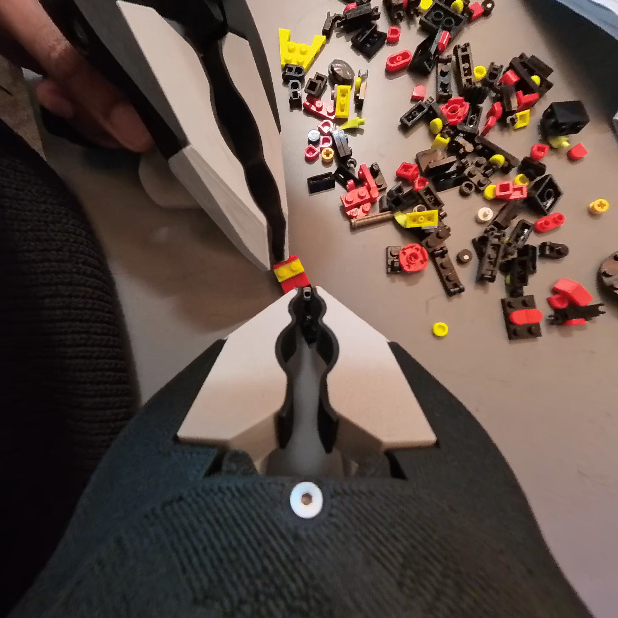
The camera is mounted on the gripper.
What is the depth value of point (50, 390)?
13 cm.
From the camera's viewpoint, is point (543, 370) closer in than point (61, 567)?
No.
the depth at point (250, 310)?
16 cm.
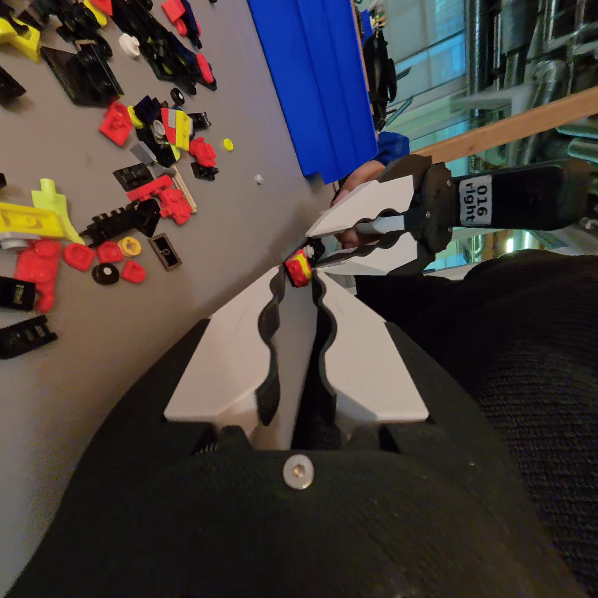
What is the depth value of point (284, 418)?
20 cm.
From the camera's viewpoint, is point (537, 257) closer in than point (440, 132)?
Yes.
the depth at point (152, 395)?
7 cm.
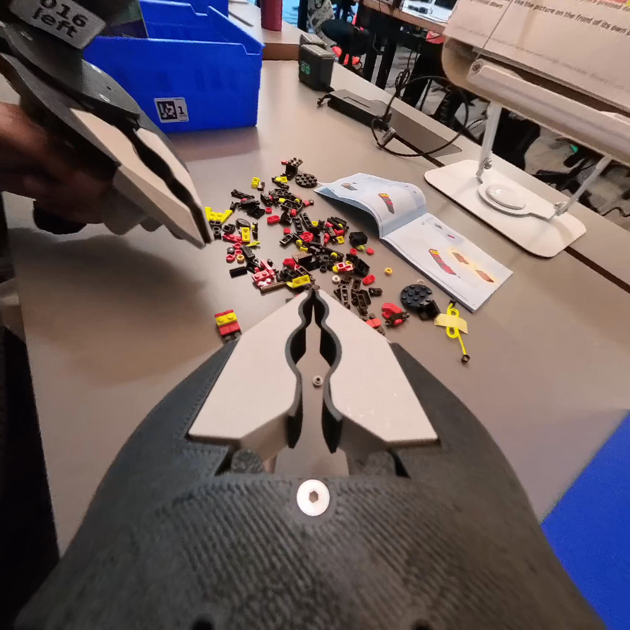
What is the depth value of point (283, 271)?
27 cm.
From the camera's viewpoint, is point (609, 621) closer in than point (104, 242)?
Yes.
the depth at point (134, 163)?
17 cm.
